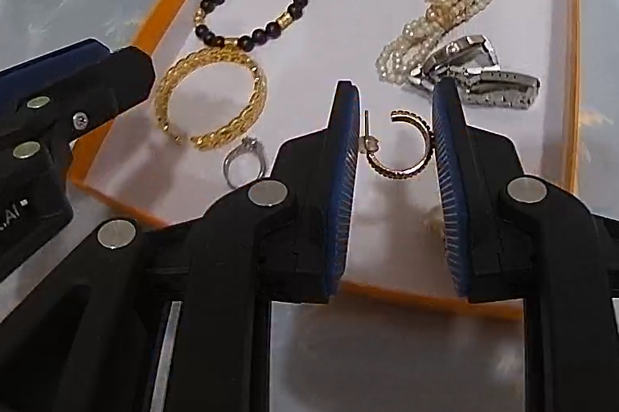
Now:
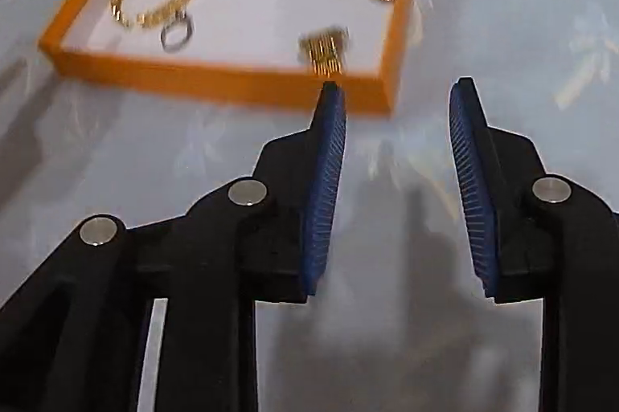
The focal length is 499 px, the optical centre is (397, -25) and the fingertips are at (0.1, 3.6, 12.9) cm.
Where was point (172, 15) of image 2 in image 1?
[237, 138]
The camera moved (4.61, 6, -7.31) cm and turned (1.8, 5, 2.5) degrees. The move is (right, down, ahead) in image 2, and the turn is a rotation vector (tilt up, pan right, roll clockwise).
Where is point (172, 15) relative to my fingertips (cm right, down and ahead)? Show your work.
Same point in image 1: (237, 138)
Lens distortion: large, but it mostly cancels out here
Corrected for the turn = (237, 138) rotated by (-1.8, -5, -2.5) degrees = (193, 169)
Parallax in y = 169 - 15 = 154 px
Pixels from centre = 169 - (-25) = 194 px
Depth = (focal length * move down - pixels from centre * move ahead) / parallax = (499 * 6 - 194 * (-7.31)) / 154 = (2994 - (-1418.14)) / 154 = 4412.14 / 154 = 28.7 cm
Right of the camera ≈ -13.9 cm
Down from the camera ≈ 2.5 cm
Offset = (right, down, depth) - fingertips = (-13.9, 2.5, 28.7) - (0.1, 3.6, 12.9) = (-14.0, -1.1, 15.8) cm
Is that point where the fingertips would close? no
